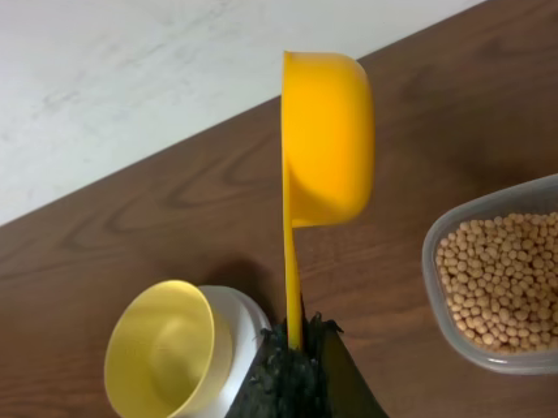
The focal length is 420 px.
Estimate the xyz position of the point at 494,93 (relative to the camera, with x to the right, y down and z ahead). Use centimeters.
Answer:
(21.9, -11.8, 42.3)

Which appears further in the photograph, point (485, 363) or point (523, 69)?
point (523, 69)

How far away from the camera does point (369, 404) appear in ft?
0.205

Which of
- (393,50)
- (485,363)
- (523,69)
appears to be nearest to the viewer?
(485,363)

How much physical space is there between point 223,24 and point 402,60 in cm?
21.4

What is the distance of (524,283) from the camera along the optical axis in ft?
0.895

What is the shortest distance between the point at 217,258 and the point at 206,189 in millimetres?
107

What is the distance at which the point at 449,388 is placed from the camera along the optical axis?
31.5cm

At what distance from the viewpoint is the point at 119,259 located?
0.565 m

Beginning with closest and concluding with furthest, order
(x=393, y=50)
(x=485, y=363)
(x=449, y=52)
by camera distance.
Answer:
(x=485, y=363)
(x=449, y=52)
(x=393, y=50)

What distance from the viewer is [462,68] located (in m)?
0.457

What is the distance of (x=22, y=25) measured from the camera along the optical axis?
1.535 ft

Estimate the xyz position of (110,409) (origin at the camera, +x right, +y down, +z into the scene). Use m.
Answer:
(-0.181, 0.216, 0.454)

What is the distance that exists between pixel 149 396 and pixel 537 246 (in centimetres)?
33.8

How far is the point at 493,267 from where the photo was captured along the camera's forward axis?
11.15 inches

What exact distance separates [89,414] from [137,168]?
0.340m

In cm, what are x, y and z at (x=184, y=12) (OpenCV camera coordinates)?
(-10.4, -21.8, 47.0)

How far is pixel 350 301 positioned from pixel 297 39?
0.316 metres

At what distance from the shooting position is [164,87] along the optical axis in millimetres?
547

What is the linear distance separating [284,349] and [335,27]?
488 millimetres

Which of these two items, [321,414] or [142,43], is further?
[142,43]

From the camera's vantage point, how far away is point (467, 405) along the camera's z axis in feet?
0.999

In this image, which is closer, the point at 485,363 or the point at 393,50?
the point at 485,363
